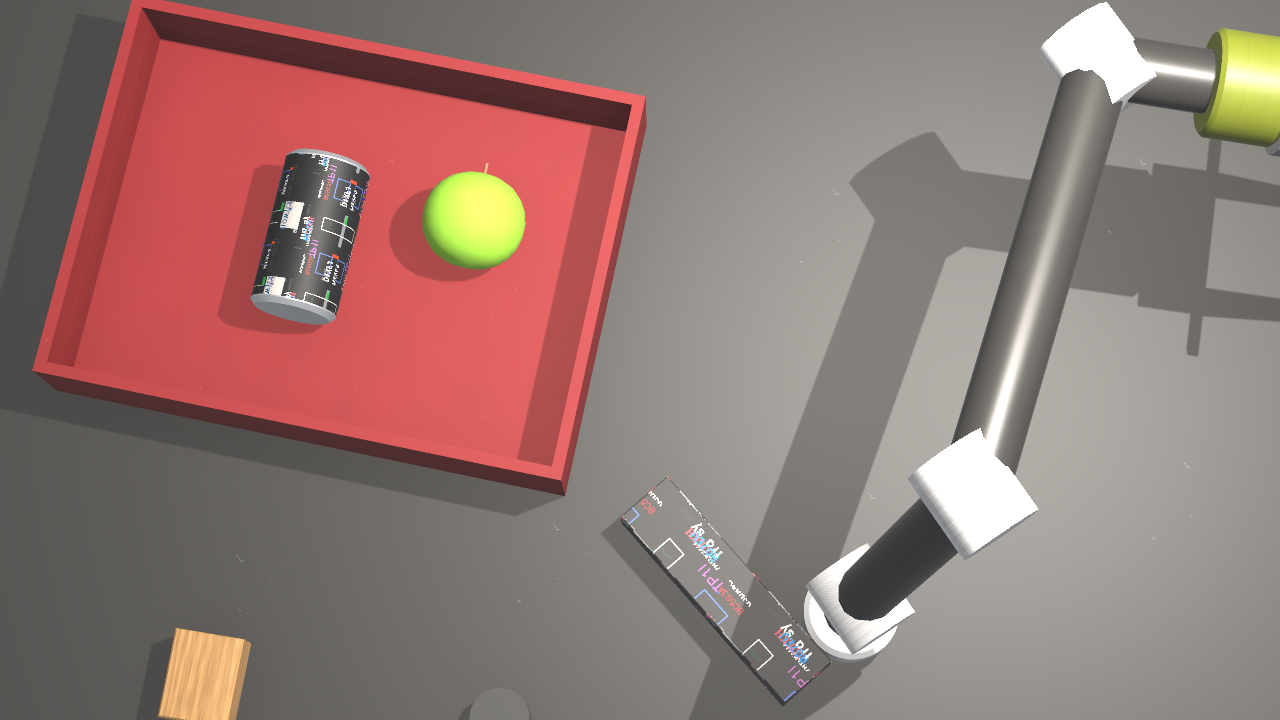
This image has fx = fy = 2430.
What distance is the block seen at column 204, row 677 from the camera at? Report lengths in m.
Answer: around 1.79 meters
how far away is the can seen at column 310, row 236 from the camera in this shot
Report lengths in m.
Answer: around 1.83 meters
camera to the spot at pixel column 1170, row 604 distance pls
Report lengths in m.
Answer: around 1.83 meters
How far does the camera sit from the box seen at column 725, row 591? Report lengths in m.
Answer: around 1.80 meters
Estimate how far from the lens the spot at pixel column 87, row 440 is. Report lengths in m.
Answer: around 1.86 meters
What's farther from the viewpoint: the spot at pixel column 865, row 561 or the spot at pixel column 404, row 405?
Answer: the spot at pixel column 404, row 405
From the camera, how far is the spot at pixel column 890, row 382? Report lengths in m.
Answer: around 1.87 meters
What's the distance to the spot at pixel column 579, row 272 from the camera position? Report lengths in m.
Answer: around 1.88 meters
